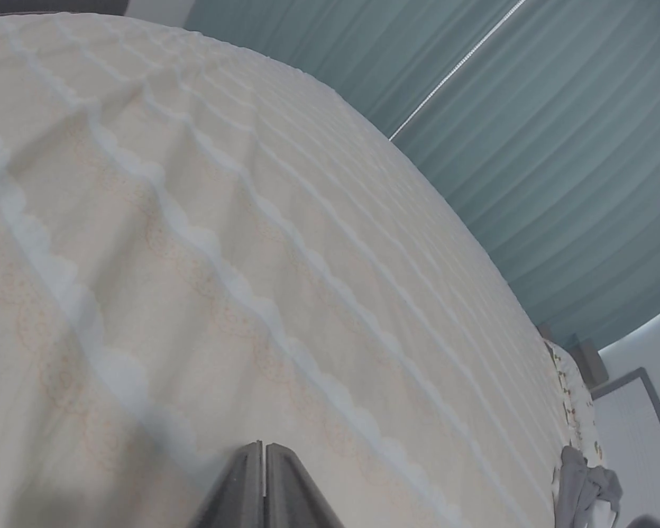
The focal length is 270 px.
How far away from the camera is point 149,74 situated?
22.1 cm

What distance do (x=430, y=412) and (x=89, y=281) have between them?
9.31 inches

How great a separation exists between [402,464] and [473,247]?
0.883m

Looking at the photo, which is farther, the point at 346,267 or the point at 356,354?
the point at 346,267

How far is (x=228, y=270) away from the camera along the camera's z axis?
0.458 ft

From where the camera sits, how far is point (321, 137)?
0.431 m

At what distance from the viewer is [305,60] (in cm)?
139.3

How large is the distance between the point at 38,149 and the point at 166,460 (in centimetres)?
17.6

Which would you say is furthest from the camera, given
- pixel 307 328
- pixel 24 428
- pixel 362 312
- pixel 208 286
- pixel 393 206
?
pixel 393 206

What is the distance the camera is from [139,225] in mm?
117

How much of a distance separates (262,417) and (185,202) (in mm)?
126

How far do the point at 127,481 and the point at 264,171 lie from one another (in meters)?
0.235

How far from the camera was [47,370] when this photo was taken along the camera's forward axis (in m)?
0.056

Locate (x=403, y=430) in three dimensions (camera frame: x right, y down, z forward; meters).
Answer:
(0.053, 0.106, 0.161)

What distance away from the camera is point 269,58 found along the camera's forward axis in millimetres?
743

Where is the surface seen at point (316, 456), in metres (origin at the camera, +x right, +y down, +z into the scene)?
(-0.002, 0.090, 0.111)

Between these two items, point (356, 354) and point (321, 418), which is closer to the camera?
point (321, 418)

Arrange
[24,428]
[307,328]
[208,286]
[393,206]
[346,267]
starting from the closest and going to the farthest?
1. [24,428]
2. [208,286]
3. [307,328]
4. [346,267]
5. [393,206]

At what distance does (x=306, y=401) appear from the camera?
0.126 metres

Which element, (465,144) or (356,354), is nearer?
(356,354)

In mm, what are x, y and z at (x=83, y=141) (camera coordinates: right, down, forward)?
(-144, -84, 121)

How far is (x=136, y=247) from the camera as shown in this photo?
109 mm

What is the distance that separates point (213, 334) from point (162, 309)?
26mm
